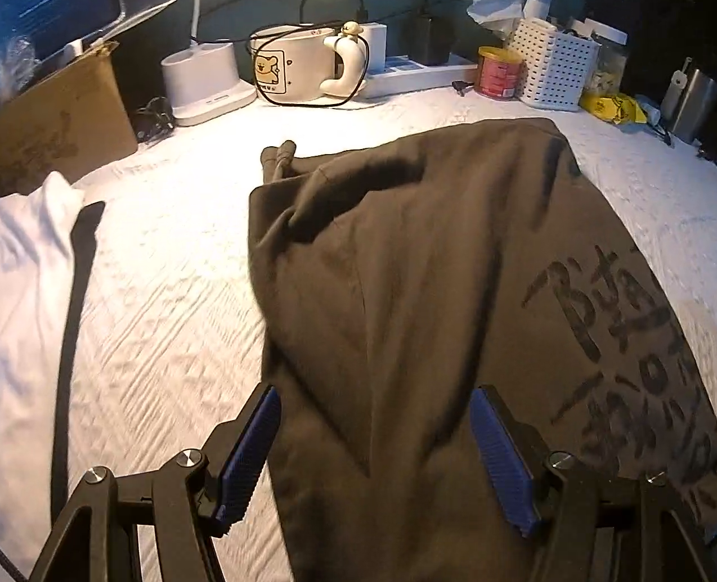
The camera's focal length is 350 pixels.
Operator: I'd like to know the distance between point (308, 131) and the dark brown garment @ (435, 295).
[A] 0.115 meters
[B] 0.061 meters
[C] 0.217 meters
Robot: [C]
Operator: Which is at less depth: the white textured bedspread @ (165, 324) or the white basket @ (559, 64)?
[A] the white textured bedspread
[B] the white basket
Robot: [A]
Operator: camera to the mug @ (300, 64) distance pls
[A] 0.154 meters
[B] 0.305 meters
[C] 0.077 meters
Robot: [B]
Operator: quick check: the red can @ (500, 70) or the dark brown garment @ (435, 295) closer to cam?
[A] the dark brown garment
[B] the red can
Robot: [A]
Operator: Are the camera and point (210, 252) separated by more than 0.099 meters?
[A] Yes
[B] No
Robot: [A]
